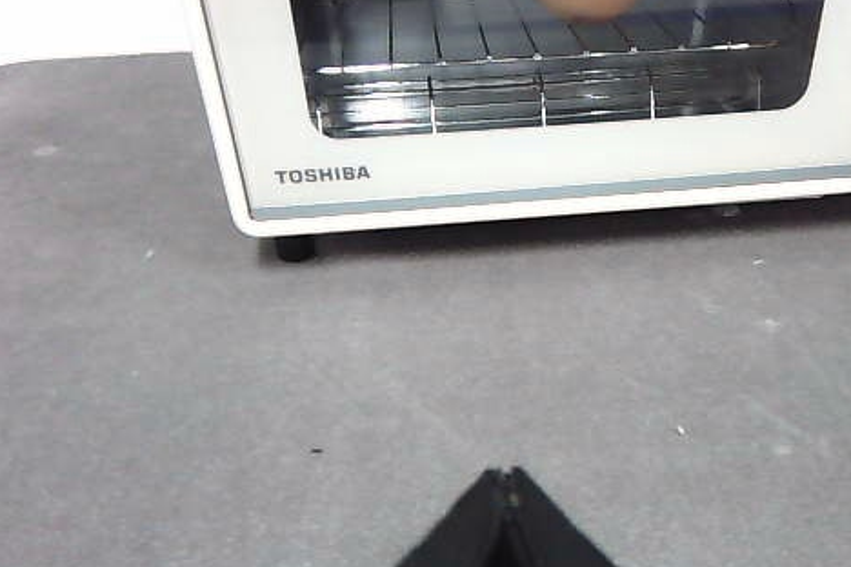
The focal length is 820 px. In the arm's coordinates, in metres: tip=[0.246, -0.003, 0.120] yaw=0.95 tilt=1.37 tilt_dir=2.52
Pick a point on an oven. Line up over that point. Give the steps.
Oven: pixel (410, 73)
Going straight down, the gripper lands: below the picture
Error right in the picture: about -0.040 m
Error up in the picture: about 0.269 m
Picture right, in the arm's axes = (cos(yaw), sin(yaw)) = (cos(0.95), sin(0.95)) = (0.582, 0.813)
Picture up, in the arm's axes = (-sin(yaw), cos(yaw)) = (-0.813, 0.582)
Move = error right * picture right + error up * picture up = -0.040 * (0.582, 0.813) + 0.269 * (-0.813, 0.582) = (-0.242, 0.124) m
New position = tip + move = (0.246, -0.003) + (-0.242, 0.124) = (0.004, 0.121) m
Distance to move = sqrt((-0.242)^2 + 0.124^2) = 0.272 m
Lined up before the move (within 0.02 m)? 0.272 >= 0.02, so no
